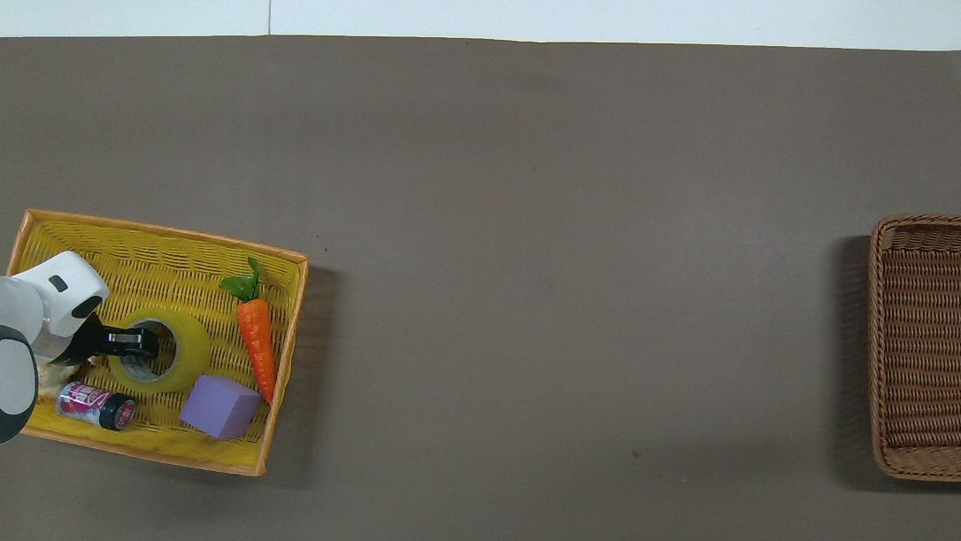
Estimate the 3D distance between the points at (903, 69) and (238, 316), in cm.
100.5
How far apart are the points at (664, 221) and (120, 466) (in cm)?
82.4
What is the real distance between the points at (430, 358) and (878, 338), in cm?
60.6
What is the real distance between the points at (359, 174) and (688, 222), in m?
0.476
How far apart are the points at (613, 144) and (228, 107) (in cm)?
56.0
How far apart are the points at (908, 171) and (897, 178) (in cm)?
2.0
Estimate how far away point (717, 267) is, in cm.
85.7
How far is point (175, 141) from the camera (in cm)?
87.8
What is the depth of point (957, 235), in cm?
82.9
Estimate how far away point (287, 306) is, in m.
0.837
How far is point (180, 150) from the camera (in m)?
0.875
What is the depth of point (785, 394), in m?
0.842
